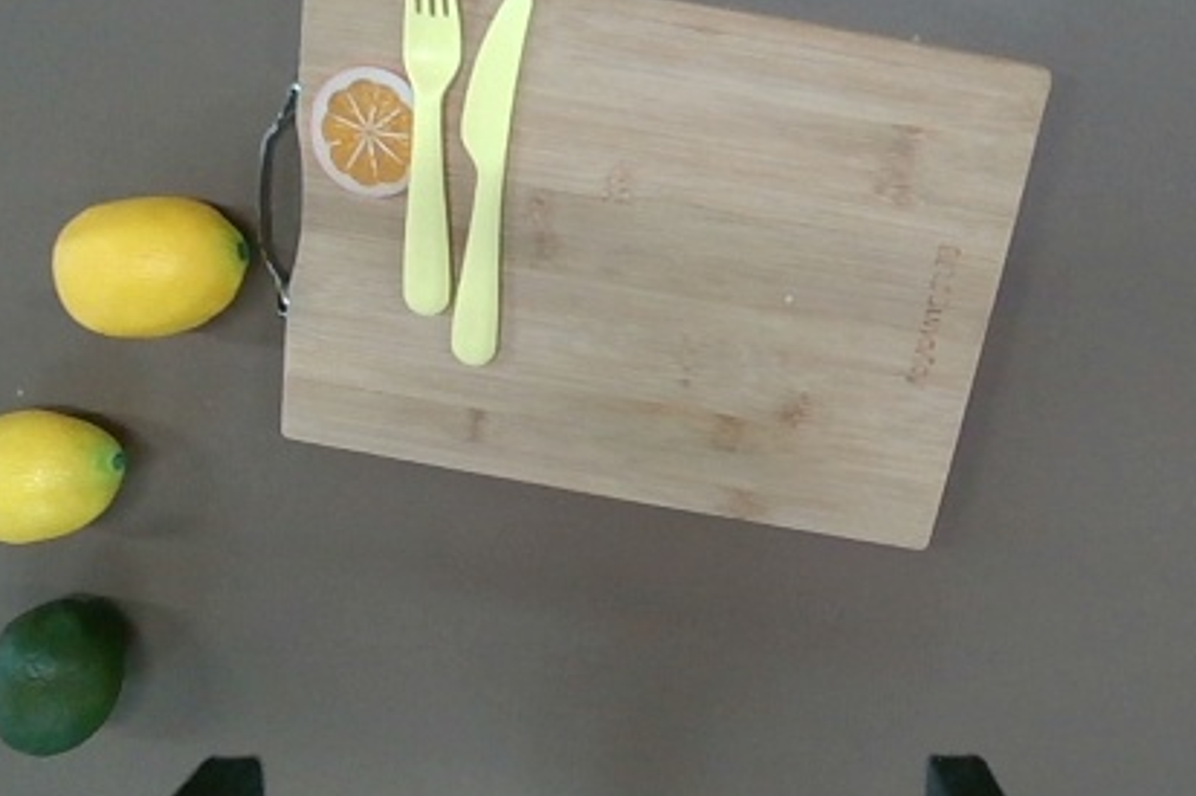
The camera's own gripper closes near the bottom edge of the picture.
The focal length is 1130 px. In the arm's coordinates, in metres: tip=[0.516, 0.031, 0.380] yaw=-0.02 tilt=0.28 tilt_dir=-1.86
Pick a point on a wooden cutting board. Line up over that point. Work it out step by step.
Wooden cutting board: pixel (760, 212)
Spot straight below the gripper: (704, 209)
Error right in the image ≈ 0.025 m
Error up in the image ≈ -0.001 m
Image right, in the arm's axes = (cos(yaw), sin(yaw)) = (cos(-0.02), sin(-0.02)) = (1.000, -0.020)
Image up, in the arm's axes = (-sin(yaw), cos(yaw)) = (0.020, 1.000)
Move = error right · image right + error up · image up = 0.025 · (1.000, -0.020) + (-0.001) · (0.020, 1.000) = (0.025, -0.002) m
Target = tip + move = (0.516, 0.031) + (0.025, -0.002) = (0.541, 0.029) m
Distance to move = √(0.025² + (-0.002)²) = 0.025 m
Lined up already (within 0.02 m)? 0.025 ≥ 0.02, so no
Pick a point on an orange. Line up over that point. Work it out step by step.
Orange: pixel (360, 105)
Spot straight below the gripper: (704, 209)
Error right in the image ≈ -0.153 m
Error up in the image ≈ 0.050 m
Image right, in the arm's axes = (cos(yaw), sin(yaw)) = (cos(-0.02), sin(-0.02)) = (1.000, -0.020)
Image up, in the arm's axes = (-sin(yaw), cos(yaw)) = (0.020, 1.000)
Move = error right · image right + error up · image up = -0.153 · (1.000, -0.020) + 0.050 · (0.020, 1.000) = (-0.152, 0.053) m
Target = tip + move = (0.516, 0.031) + (-0.152, 0.053) = (0.364, 0.084) m
Distance to move = √((-0.152)² + 0.053²) = 0.161 m
Lined up already (within 0.02 m)? 0.161 ≥ 0.02, so no
